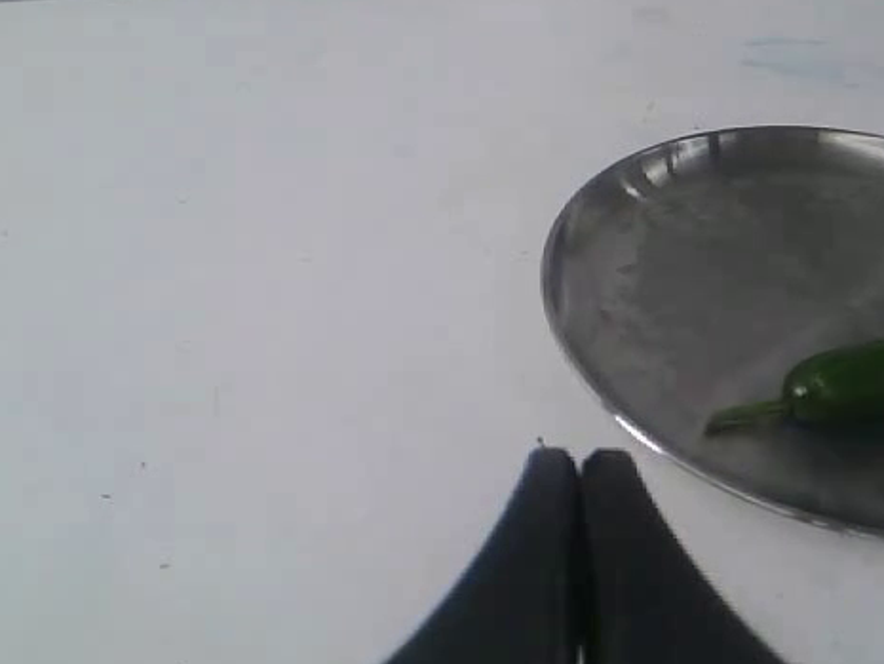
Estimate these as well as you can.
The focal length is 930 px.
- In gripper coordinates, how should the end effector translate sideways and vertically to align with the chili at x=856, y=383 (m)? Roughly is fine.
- right 0.10 m and down 0.08 m
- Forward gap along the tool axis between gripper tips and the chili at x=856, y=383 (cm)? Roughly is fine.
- 19 cm
